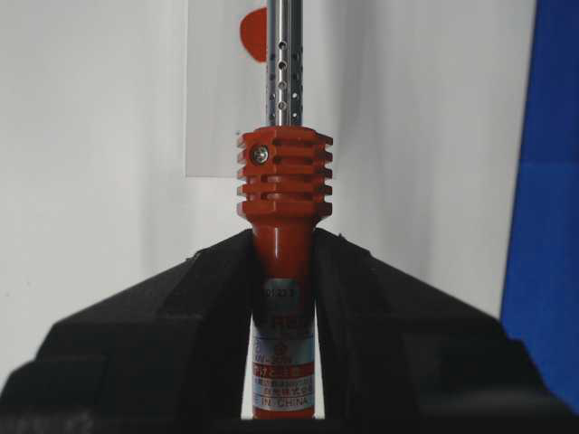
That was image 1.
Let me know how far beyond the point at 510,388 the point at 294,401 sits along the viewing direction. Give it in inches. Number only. 3.1
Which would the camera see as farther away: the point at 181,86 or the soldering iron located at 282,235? point at 181,86
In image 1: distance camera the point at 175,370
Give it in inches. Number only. 2.8
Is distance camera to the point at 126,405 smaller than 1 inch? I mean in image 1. No.
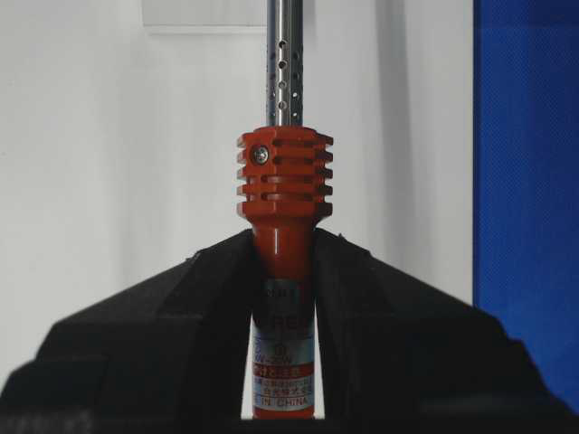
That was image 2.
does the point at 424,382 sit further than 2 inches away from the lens Yes.
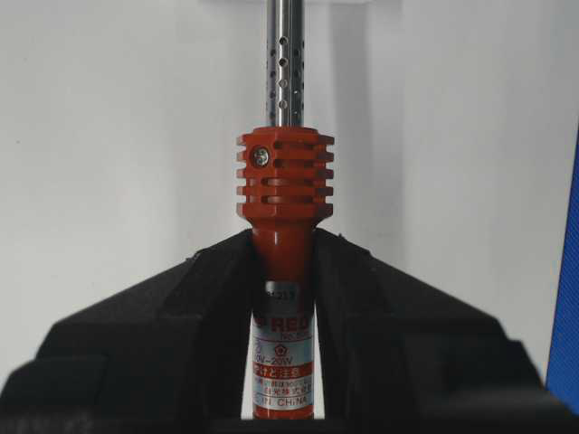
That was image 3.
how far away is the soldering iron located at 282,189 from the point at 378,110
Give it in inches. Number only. 2.9
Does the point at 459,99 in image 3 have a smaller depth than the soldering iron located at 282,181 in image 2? No.
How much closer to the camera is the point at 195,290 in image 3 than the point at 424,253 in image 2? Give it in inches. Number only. 6.7
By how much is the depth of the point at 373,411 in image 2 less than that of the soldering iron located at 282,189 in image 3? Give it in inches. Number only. 3.0
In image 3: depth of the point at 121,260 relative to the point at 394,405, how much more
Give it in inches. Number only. 5.2
